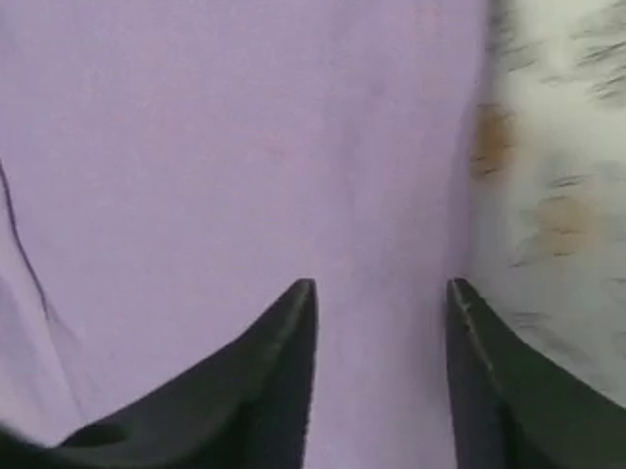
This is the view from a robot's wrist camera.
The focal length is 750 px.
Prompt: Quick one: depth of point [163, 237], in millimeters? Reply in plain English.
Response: Looking through the camera, point [163, 237] is about 238 millimeters away.

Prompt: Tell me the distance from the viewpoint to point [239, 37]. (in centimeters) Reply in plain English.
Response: Along the camera's viewing axis, point [239, 37] is 21.0 centimeters out.

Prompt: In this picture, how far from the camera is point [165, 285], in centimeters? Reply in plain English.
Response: The distance between the lens and point [165, 285] is 24.0 centimeters.

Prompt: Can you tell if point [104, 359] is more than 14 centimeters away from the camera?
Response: yes

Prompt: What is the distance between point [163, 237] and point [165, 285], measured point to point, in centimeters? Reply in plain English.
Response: The estimated distance from point [165, 285] to point [163, 237] is 1.5 centimeters.

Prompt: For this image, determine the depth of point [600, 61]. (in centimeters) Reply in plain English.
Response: From the viewpoint of this photo, point [600, 61] is 15.6 centimeters away.

